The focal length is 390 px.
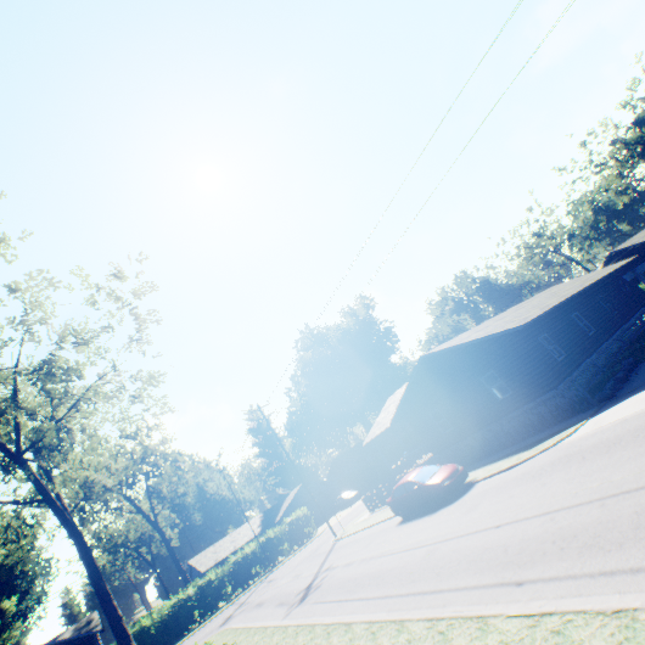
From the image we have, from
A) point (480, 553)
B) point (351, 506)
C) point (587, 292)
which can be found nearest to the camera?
point (480, 553)

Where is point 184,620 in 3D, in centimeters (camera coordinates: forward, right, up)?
(3301, -1227, -2645)

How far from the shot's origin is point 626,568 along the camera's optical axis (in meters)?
6.07

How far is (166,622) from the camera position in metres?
32.7

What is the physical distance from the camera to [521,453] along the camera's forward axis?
658 inches

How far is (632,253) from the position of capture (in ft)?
141

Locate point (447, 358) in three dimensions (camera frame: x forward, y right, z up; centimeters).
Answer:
(2422, 762, -232)

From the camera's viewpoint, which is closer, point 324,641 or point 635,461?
point 635,461

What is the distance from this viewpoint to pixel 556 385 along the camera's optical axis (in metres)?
20.1

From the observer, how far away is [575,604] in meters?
6.03

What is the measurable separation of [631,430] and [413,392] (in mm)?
15854

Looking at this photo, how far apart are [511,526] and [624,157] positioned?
62.5m

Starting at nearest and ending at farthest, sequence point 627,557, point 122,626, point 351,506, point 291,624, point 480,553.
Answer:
point 627,557
point 480,553
point 291,624
point 122,626
point 351,506

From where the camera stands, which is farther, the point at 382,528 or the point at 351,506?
the point at 351,506

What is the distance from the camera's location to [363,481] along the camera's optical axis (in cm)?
5876

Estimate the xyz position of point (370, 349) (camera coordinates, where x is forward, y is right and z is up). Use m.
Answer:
(75.07, 9.08, -5.58)

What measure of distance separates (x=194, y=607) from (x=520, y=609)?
37.6 metres

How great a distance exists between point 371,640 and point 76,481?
81.1ft

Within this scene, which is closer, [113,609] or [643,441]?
[643,441]

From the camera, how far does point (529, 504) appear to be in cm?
1095

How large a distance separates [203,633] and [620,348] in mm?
35309

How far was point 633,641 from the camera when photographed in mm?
4595

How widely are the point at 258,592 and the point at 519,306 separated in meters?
30.0
